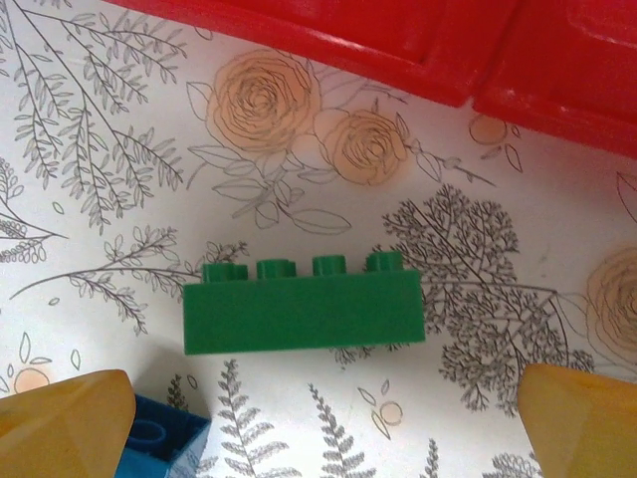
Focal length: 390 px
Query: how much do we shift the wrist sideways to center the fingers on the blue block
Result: 4.8 cm to the left
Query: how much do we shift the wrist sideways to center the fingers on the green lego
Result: 1.1 cm to the left
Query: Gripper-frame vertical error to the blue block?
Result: 3.2 cm down
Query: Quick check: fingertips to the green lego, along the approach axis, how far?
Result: about 1.5 cm
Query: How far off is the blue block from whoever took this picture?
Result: about 11.5 cm
